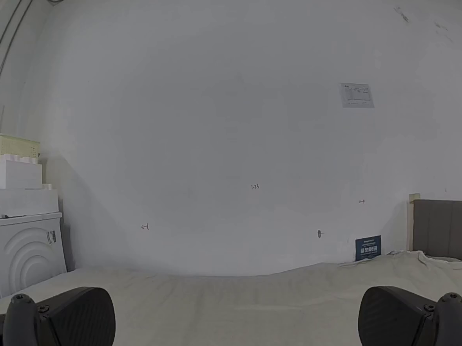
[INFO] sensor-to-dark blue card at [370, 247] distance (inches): 43.8
